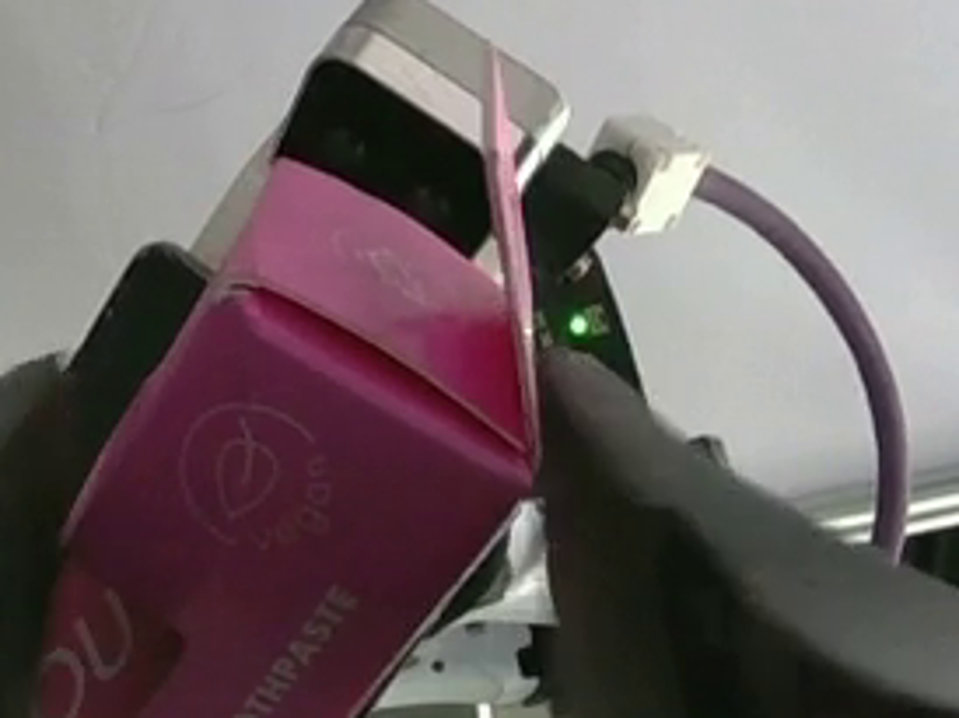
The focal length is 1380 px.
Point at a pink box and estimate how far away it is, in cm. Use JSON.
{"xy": [320, 457], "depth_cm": 11.9}
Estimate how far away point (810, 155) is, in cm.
88.8
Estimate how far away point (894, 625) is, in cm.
7.5
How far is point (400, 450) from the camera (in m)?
0.118
